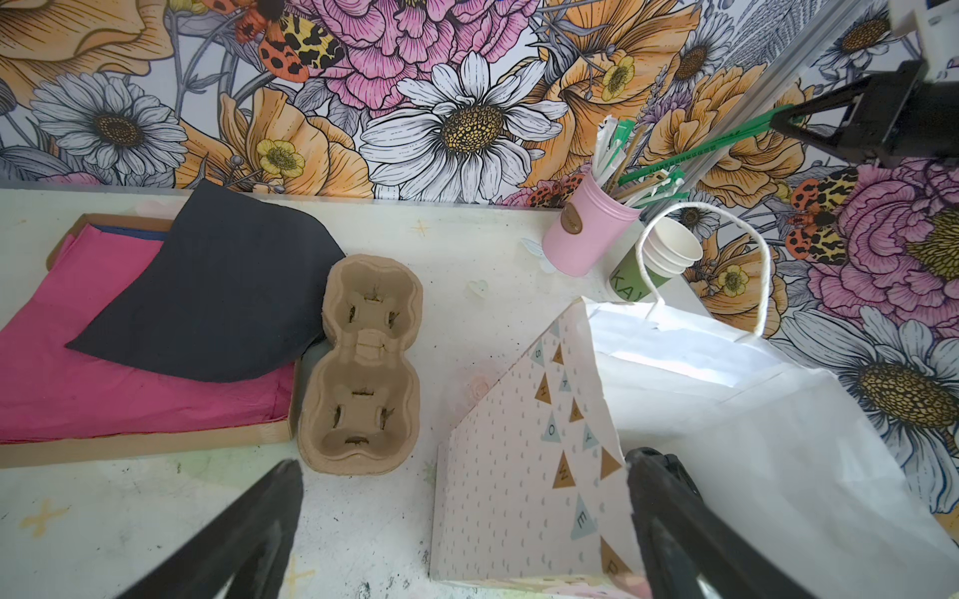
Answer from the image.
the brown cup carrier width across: 9.2 centimetres
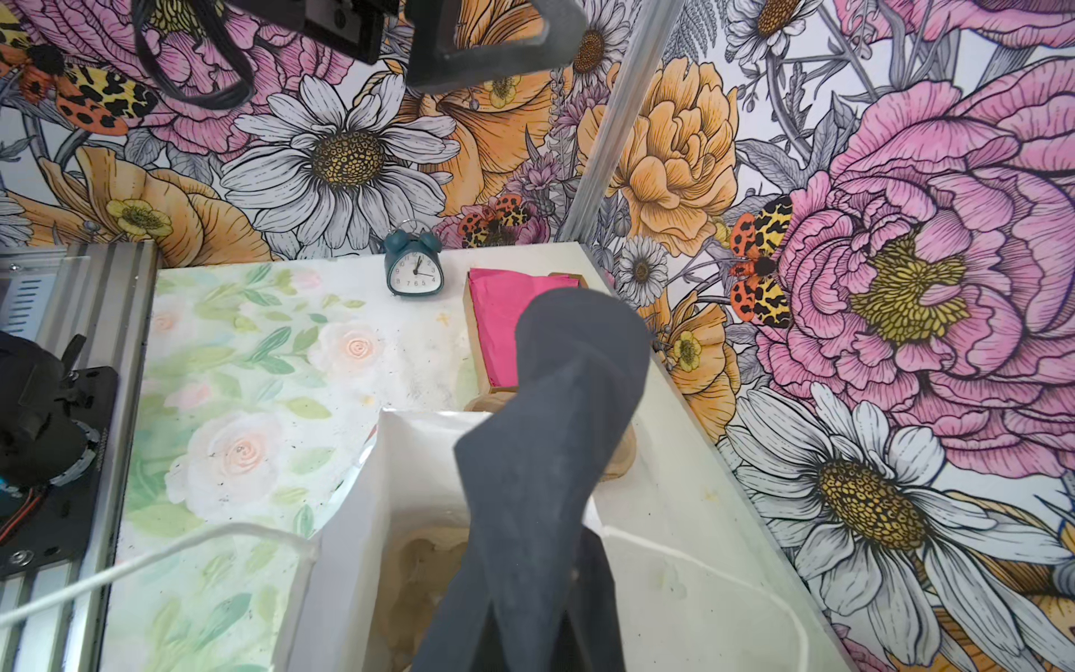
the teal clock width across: 7.7 centimetres
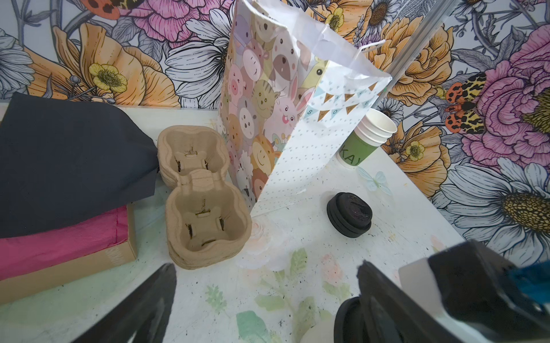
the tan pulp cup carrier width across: 9.7 centimetres
